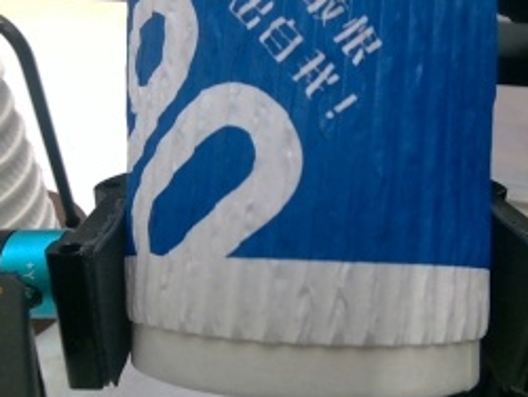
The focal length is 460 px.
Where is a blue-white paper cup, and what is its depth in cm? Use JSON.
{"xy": [313, 45], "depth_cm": 6.9}
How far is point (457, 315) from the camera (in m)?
0.074
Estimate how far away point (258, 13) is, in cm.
7.0
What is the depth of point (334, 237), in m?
0.069
